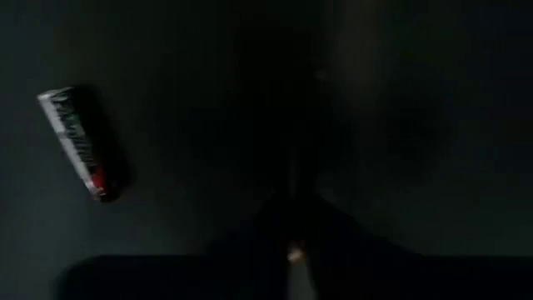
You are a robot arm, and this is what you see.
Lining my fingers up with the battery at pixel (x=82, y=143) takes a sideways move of 3.0 in to the left.
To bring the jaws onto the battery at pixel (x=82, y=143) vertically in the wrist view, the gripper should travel 1.0 in up.
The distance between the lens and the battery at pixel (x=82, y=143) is 3.7 in.
